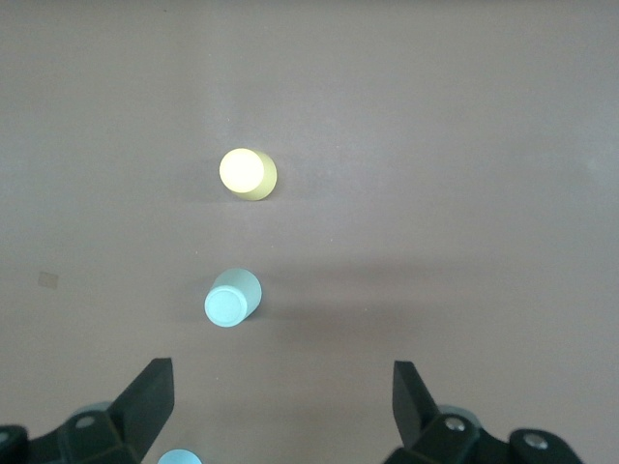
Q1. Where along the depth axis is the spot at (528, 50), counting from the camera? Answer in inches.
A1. 21.3

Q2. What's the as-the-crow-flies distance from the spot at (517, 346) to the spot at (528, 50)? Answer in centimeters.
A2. 44.3

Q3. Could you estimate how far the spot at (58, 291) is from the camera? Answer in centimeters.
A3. 57.6

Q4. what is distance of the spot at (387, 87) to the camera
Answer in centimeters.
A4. 54.7

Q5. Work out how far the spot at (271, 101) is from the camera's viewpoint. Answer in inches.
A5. 21.7

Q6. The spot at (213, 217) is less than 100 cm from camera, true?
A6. Yes.

